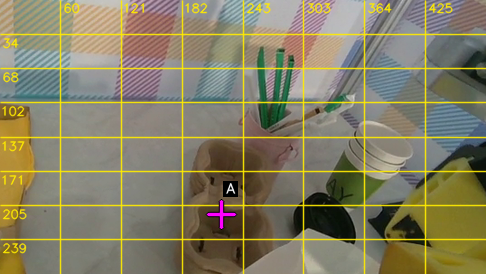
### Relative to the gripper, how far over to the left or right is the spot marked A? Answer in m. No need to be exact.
Something like 0.03 metres to the right.

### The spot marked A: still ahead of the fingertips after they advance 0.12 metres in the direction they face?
yep

